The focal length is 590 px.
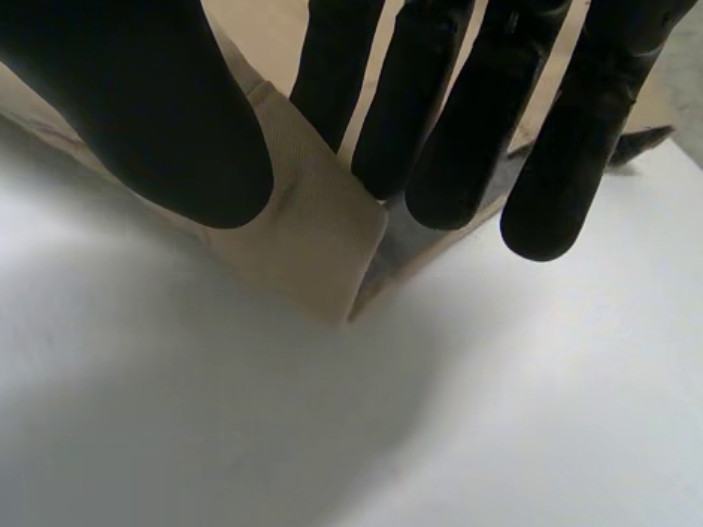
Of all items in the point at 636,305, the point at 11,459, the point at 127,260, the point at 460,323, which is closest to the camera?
the point at 11,459

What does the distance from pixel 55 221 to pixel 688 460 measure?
31.1 cm

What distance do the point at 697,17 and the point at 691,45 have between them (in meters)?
0.024

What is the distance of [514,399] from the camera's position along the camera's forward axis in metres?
0.267

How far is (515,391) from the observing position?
0.270m

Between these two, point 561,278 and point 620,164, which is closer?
point 561,278

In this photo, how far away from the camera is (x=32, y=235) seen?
8.33 inches

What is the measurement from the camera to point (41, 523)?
6.77 inches

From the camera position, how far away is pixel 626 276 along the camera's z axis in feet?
1.183

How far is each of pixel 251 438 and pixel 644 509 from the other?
7.25 inches

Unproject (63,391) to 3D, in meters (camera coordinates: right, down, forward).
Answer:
(-0.093, 0.041, 0.191)

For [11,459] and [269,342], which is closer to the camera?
[11,459]

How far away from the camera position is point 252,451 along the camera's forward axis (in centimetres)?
20.6

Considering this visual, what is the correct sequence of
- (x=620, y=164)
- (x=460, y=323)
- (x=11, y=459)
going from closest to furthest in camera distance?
(x=11, y=459), (x=460, y=323), (x=620, y=164)

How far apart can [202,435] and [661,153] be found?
18.59 inches

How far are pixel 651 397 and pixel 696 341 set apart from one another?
0.074 m

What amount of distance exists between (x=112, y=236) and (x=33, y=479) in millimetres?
89

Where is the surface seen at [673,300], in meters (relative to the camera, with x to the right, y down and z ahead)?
(0.205, 0.024, 0.369)

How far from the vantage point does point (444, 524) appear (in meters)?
0.222

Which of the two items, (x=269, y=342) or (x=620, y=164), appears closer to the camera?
(x=269, y=342)

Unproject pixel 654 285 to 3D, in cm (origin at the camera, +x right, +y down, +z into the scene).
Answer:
(19.2, 1.4, 36.9)

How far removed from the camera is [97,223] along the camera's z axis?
22.4 centimetres

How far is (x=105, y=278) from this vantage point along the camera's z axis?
215mm
